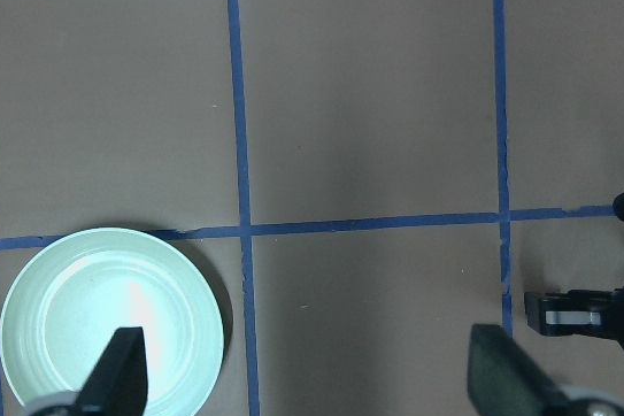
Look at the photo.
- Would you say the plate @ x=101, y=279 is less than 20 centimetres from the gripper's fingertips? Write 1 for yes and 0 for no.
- 0
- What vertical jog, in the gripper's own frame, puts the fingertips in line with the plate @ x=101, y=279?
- down by 9.4 centimetres
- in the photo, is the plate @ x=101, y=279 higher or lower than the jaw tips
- higher
